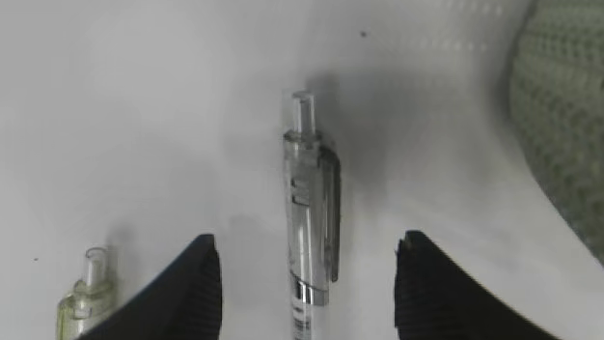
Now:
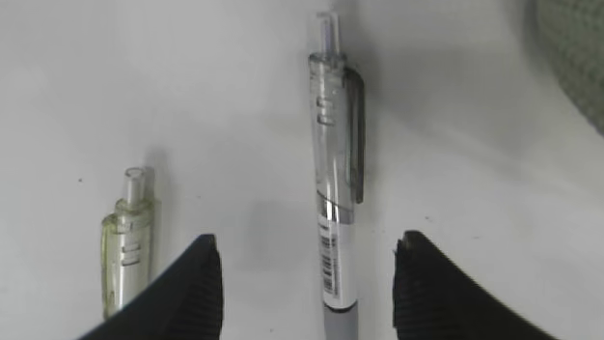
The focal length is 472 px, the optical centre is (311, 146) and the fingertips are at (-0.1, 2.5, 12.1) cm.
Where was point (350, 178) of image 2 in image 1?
[325, 257]
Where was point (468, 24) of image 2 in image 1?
[442, 102]
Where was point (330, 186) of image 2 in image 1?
[304, 268]
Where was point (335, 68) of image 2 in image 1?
[310, 148]
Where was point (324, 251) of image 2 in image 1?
[297, 334]
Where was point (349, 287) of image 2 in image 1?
out of view
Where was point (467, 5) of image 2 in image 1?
[442, 84]
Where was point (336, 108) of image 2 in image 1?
[311, 188]
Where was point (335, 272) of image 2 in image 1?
out of view
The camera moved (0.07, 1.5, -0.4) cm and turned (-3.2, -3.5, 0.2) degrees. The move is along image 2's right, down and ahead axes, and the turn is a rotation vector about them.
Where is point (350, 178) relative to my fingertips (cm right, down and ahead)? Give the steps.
Match in image 1: (325, 257)
Lens distortion: small
With the camera's turn undone = (325, 257) rotated by (3.2, 3.5, -0.2) degrees = (354, 230)
Disparity in y = 230 - 178 = 52 px
Pixels from centre = 230 - 146 = 84 px
Depth = (focal length · move down - pixels from centre · move ahead) / disparity = (472 · 1.5 - 84 · (-0.4)) / 52 = (708 - (-33.6)) / 52 = 741.6 / 52 = 14.3 cm
Right of the camera = (x - centre x) · depth / focal length = (350 - 311) · 14.3 / 472 = 1.2 cm
Down from the camera = (y - centre y) · depth / focal length = (178 - 146) · 14.3 / 472 = 1.0 cm
Offset = (right, down, depth) - fingertips = (1.2, 1.0, 14.3) - (-0.1, 2.5, 12.1) = (1.3, -1.5, 2.2) cm
Would the fingertips close on that exact spot? no
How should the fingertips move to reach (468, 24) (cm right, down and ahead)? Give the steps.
Match in image 1: (442, 102)
Lens distortion: small
With the camera's turn undone = (442, 102) rotated by (3.2, 3.5, -0.2) degrees = (474, 74)
Disparity in y = 74 - 24 = 50 px
Pixels from centre = 74 - 146 = -72 px
Depth = (focal length · move down - pixels from centre · move ahead) / disparity = (472 · 1.5 - (-72) · (-0.4)) / 50 = (708 - 28.8) / 50 = 679.2 / 50 = 13.6 cm
Right of the camera = (x - centre x) · depth / focal length = (468 - 311) · 13.6 / 472 = 4.5 cm
Down from the camera = (y - centre y) · depth / focal length = (24 - 146) · 13.6 / 472 = -3.5 cm
Offset = (right, down, depth) - fingertips = (4.5, -3.5, 13.6) - (-0.1, 2.5, 12.1) = (4.6, -6.0, 1.5) cm
Would the fingertips close on that exact spot? no
